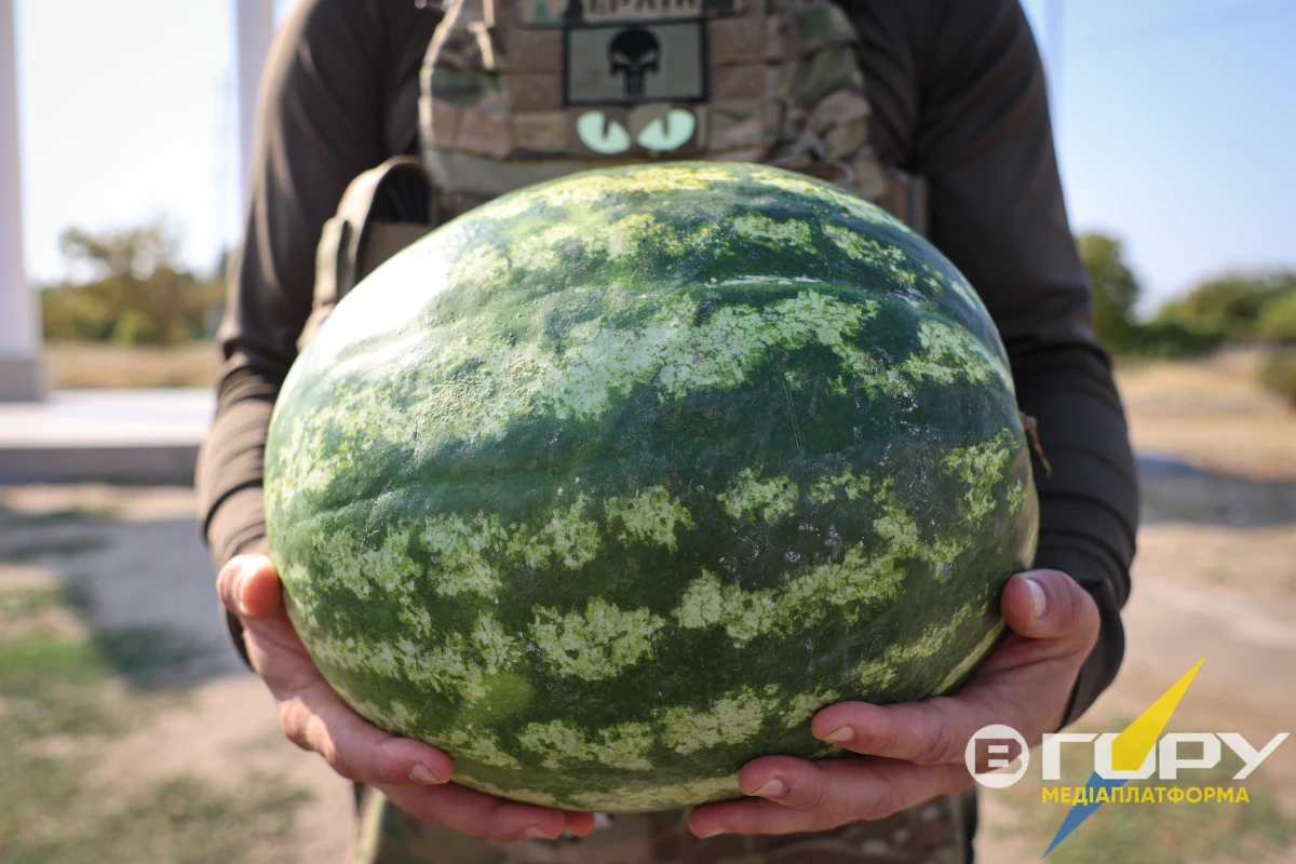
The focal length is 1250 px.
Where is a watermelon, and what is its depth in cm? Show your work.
Pixel: (649, 480)
Edges: (271, 552), (1017, 417)
Size in pixels = √((1017 - 271)² + (552 - 417)²) = 758 px
True size ≈ 37.0 cm
Depth = focal length · true size / size in pixels = 1250 · 37.0 / 758 = 61.0 cm
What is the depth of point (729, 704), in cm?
60.3
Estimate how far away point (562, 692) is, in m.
0.60
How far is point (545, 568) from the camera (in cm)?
58.2
